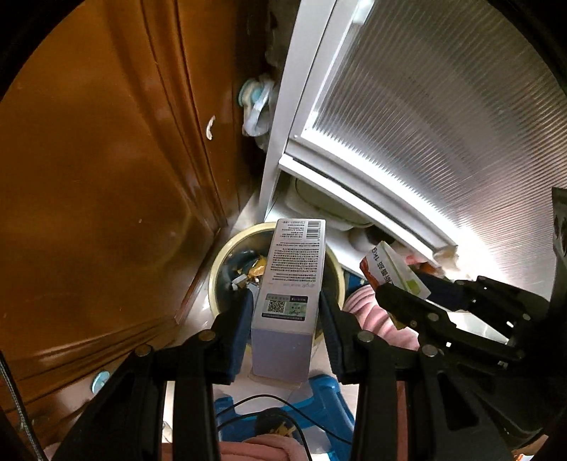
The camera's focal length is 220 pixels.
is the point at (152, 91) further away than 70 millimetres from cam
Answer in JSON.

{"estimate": true}

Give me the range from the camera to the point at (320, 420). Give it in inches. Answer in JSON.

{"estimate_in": 14.4}

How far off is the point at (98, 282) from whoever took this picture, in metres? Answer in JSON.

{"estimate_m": 0.128}

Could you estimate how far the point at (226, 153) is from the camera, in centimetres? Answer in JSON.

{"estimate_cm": 25.3}

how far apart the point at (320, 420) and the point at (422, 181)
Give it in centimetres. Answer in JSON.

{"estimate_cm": 50.7}

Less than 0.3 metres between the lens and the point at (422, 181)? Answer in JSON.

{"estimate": true}

